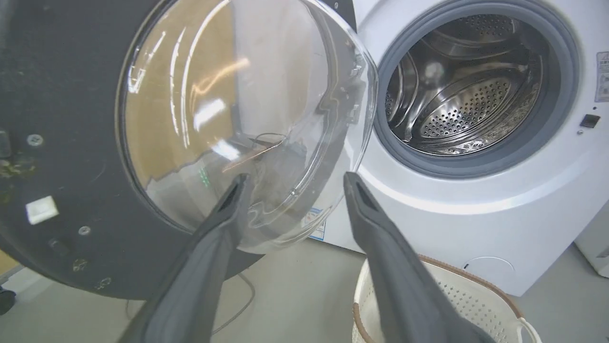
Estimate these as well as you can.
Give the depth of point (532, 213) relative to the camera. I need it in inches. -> approximately 17.7 inches
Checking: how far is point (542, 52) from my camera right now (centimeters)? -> approximately 36.2 centimeters
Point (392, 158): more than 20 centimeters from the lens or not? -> yes
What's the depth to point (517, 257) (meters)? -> approximately 0.509 meters
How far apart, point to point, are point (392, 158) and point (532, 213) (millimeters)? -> approximately 300 millimeters
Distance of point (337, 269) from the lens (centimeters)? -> approximately 65.7 centimeters
